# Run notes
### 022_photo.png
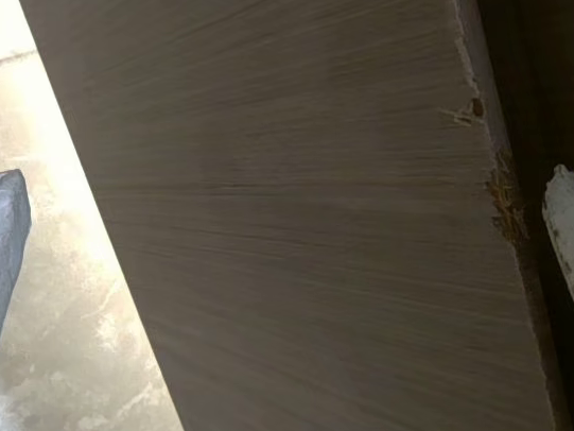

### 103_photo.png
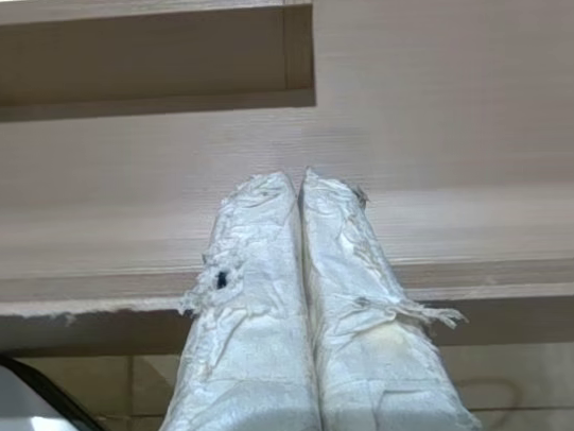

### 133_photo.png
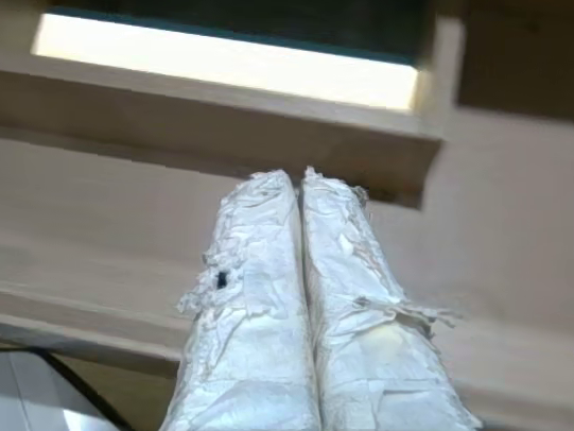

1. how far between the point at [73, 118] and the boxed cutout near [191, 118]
0.119 meters
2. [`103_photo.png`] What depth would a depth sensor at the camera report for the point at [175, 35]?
0.465 meters
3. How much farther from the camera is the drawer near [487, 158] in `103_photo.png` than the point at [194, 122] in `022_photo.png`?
0.303 meters
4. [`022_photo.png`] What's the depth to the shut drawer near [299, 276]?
0.219 meters
